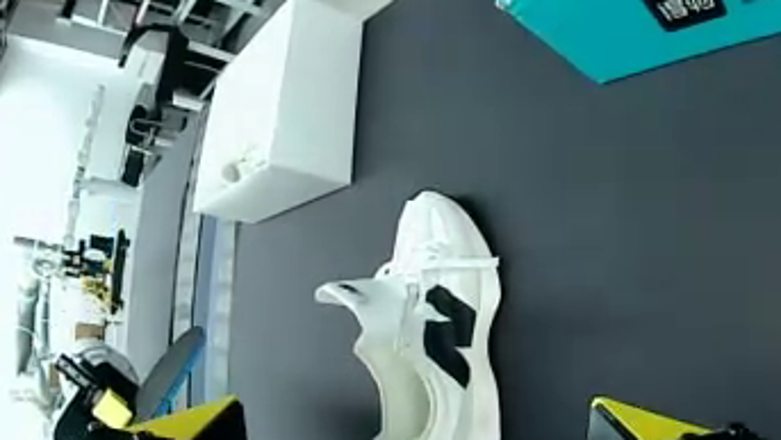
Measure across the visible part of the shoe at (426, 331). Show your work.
Real size: about 14.6 cm
Opposite edges: (357, 357), (496, 307)
Apparent size = sqrt((496 - 357)^2 + (357 - 307)^2) = 148 px
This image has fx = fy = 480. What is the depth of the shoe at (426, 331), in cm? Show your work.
Depth = focal length * real size / apparent size = 480 * 14.6 / 148 = 47.4 cm
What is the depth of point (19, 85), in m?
3.376
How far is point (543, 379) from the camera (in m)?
0.426
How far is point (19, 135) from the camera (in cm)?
334.9
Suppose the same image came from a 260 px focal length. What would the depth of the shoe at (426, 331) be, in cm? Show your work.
Depth = focal length * real size / apparent size = 260 * 14.6 / 148 = 25.6 cm
